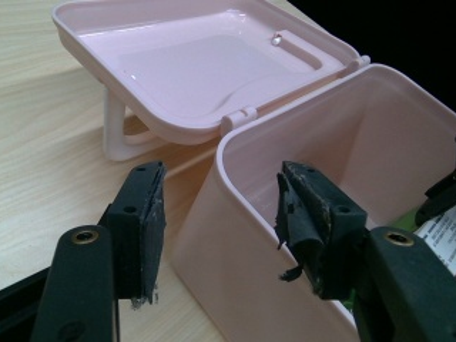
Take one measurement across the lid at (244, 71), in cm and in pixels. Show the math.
Physical size ≈ 19.1 cm
Edge pixels: (91, 71), (344, 71)
Size in the image = 344 − 91 = 253 px
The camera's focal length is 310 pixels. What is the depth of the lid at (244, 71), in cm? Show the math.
Distance from the camera = focal length × physical size / size in the image = 310 × 19.1 / 253 = 23.4 cm
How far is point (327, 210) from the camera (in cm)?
7.8
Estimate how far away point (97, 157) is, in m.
0.277
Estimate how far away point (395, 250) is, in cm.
6.4
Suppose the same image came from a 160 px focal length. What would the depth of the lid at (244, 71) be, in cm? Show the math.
Distance from the camera = focal length × physical size / size in the image = 160 × 19.1 / 253 = 12.1 cm
